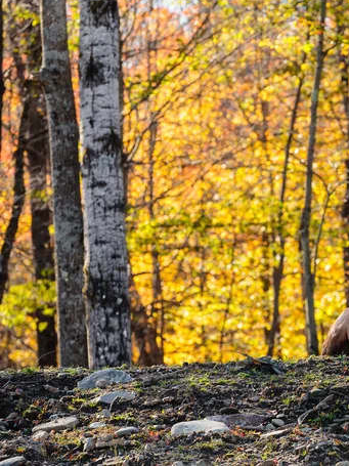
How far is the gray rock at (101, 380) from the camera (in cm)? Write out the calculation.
Edge pixels: (77, 385), (131, 375)
Physical size ~ 36.6 cm
Apparent size = sqrt((131 - 77)**2 + (385 - 375)**2) = 55 px
Focal length ~ 1780 px
Distance = focal length * physical size / apparent size = 1780 * 36.6 / 55 = 1184.5 cm
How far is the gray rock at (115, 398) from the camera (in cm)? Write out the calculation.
Edge pixels: (95, 401), (136, 393)
Physical size ~ 25.5 cm
Apparent size = sqrt((136 - 95)**2 + (401 - 393)**2) = 42 px
Distance = focal length * physical size / apparent size = 1780 * 25.5 / 42 = 1080.7 cm
